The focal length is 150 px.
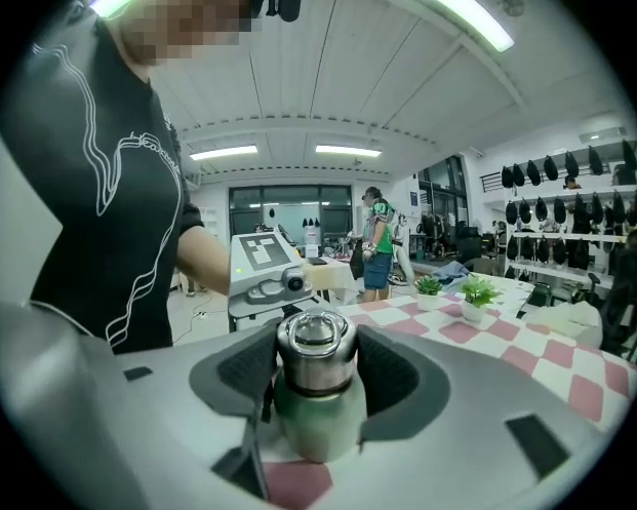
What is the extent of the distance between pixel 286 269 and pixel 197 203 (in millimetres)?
4815

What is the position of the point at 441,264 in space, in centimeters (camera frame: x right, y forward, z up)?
(318.9, 339.5, -25.2)

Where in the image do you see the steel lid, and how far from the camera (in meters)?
(315, 345), 0.075 meters

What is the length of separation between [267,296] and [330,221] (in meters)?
4.33

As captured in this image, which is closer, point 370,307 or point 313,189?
point 370,307

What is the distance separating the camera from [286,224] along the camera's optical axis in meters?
4.18

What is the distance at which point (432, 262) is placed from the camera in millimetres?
3693

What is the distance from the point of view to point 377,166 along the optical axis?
11.849ft

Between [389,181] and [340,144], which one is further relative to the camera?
[389,181]

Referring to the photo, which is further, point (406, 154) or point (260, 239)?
point (406, 154)

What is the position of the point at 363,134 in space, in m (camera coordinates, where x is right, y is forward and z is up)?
(0.741, 2.074, 1.947)

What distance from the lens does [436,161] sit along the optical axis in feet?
8.48

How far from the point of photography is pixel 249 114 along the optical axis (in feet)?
5.37

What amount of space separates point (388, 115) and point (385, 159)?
1522 mm

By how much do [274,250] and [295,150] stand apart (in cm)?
343.5

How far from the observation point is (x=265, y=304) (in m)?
0.15

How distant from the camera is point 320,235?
4.34 m

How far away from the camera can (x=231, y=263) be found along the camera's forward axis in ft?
0.47
